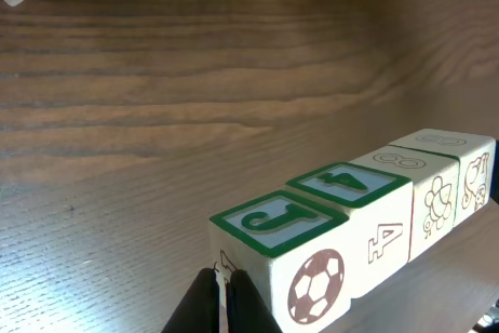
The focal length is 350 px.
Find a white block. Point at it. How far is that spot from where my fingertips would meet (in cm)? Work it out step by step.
Where the fingertips would meet: at (220, 287), depth: about 9.5 cm
White block: at (431, 169), depth: about 12.4 cm
Ahead = object depth - fingertip depth = 12.4 - 9.5 = 2.9 cm
Right of the fingertips: about 7.5 cm
Down from the fingertips: about -3.1 cm
Straight-line distance = sqrt(ahead^2 + right^2 + down^2) = sqrt(2.9^2 + 7.5^2 + (-3.1)^2) = 8.6 cm
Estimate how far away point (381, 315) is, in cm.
43.4
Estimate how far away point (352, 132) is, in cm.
35.0
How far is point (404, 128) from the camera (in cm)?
40.5
